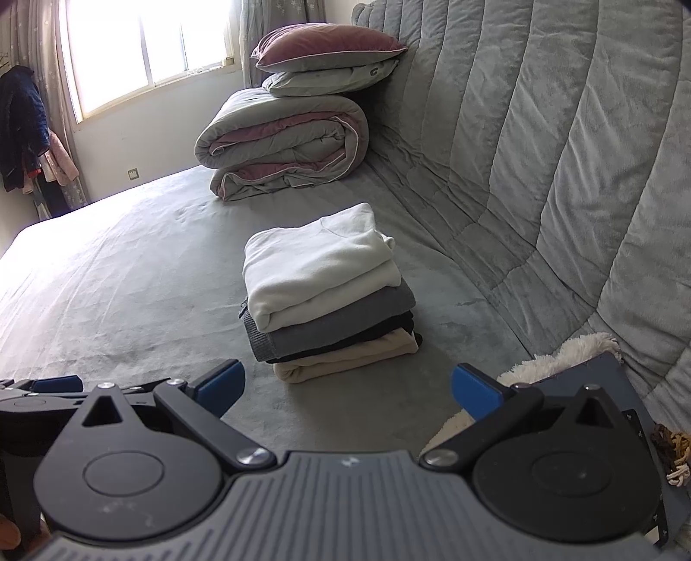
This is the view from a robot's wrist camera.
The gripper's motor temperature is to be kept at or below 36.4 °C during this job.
Input: Need depth of the spot at pixel x=320, y=379 from the camera. In cm, please. Leave out the unit.
Output: 43.3
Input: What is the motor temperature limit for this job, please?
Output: 36.4 °C
Input: Which of these two is further from the camera: the spot at pixel x=160, y=52, the spot at pixel x=435, y=115?
Output: spot at pixel x=160, y=52
Input: Find the depth of the spot at pixel x=248, y=71. In cm, please. Leave out the unit.
Output: 174.4
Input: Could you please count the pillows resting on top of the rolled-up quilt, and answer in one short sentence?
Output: There are two pillows on top of the rolled-up quilt.
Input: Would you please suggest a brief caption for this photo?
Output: Folded clothes stacked on a bed
Input: How far away does the spot @ x=559, y=363 sit from the point where this was shot, in cm? Leave out the unit.
Output: 29.2
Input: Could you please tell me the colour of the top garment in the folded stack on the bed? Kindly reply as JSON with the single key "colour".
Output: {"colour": "white"}
